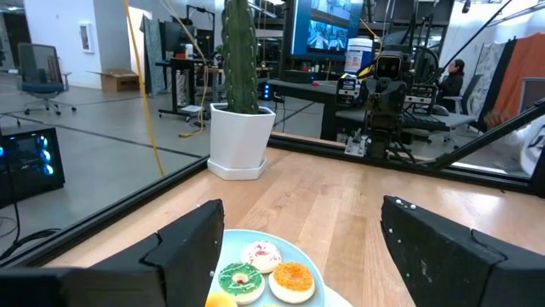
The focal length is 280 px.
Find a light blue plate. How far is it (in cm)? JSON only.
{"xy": [239, 238], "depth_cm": 36.6}
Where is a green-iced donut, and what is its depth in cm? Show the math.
Position in the image: (241, 277)
Opposite edges: (219, 282), (261, 274)
Size in pixels = √((261 − 219)² + (282 − 274)²) = 43 px
Physical size ≈ 4.6 cm
Distance from the camera = focal length × physical size ÷ size in pixels = 280 × 4.6 ÷ 43 = 30.0 cm
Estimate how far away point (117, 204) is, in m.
0.417
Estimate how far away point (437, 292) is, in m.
0.074
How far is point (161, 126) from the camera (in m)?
3.913
